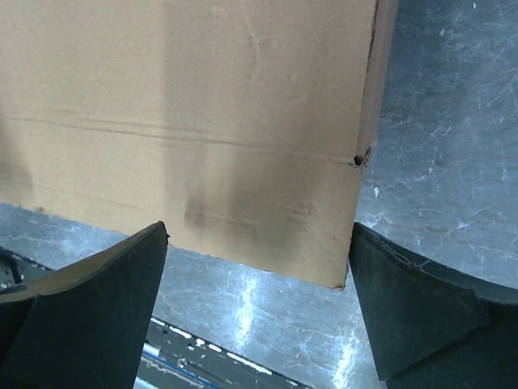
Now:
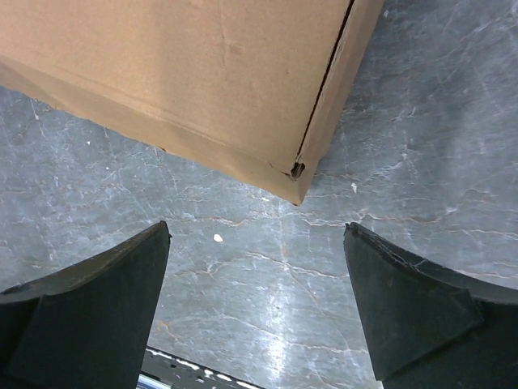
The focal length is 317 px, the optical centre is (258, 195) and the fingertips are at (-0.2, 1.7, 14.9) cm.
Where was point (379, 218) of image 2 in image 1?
[394, 223]
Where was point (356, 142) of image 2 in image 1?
[387, 150]
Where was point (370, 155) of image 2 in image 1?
[397, 164]
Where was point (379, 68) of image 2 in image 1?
[423, 84]
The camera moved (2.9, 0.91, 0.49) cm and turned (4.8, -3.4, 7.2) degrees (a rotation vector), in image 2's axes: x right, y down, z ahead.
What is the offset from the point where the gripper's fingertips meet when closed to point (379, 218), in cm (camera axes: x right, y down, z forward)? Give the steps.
Same point in image 1: (394, 223)
Lens distortion: small
Corrected for the turn = (394, 223) rotated by (-4.8, 3.4, -7.2) degrees = (422, 232)
Parallax in x = 422 - 379 = 43 px
Pixels from centre = 422 - 258 = 164 px
Depth = (focal length × move right - pixels from centre × move ahead) / parallax = (317 × 2.9 - 164 × 0.49) / 43 = (919.3 - 80.36) / 43 = 838.94 / 43 = 19.5 cm
Right of the camera = (x - centre x) × depth / focal length = (379 - 258) × 19.5 / 317 = 7.4 cm
Down from the camera = (y - centre y) × depth / focal length = (218 - 195) × 19.5 / 317 = 1.4 cm
From the fingertips = (right, down, depth) - fingertips = (7.4, 1.4, 19.5) - (-0.2, 1.7, 14.9) = (7.6, -0.3, 4.6) cm
Between the fingers? no
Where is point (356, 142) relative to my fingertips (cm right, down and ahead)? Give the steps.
Same point in image 1: (387, 150)
Lens distortion: small
Corrected for the turn = (387, 150) rotated by (-4.8, 3.4, -7.2) degrees = (403, 159)
Parallax in x = 403 - 356 = 47 px
Pixels from centre = 403 - 258 = 145 px
Depth = (focal length × move right - pixels from centre × move ahead) / parallax = (317 × 2.9 - 145 × 0.49) / 47 = (919.3 - 71.05) / 47 = 848.25 / 47 = 18.0 cm
Right of the camera = (x - centre x) × depth / focal length = (356 - 258) × 18.0 / 317 = 5.6 cm
Down from the camera = (y - centre y) × depth / focal length = (142 - 195) × 18.0 / 317 = -3.0 cm
From the fingertips = (right, down, depth) - fingertips = (5.6, -3.0, 18.0) - (-0.2, 1.7, 14.9) = (5.8, -4.7, 3.1) cm
Between the fingers? no
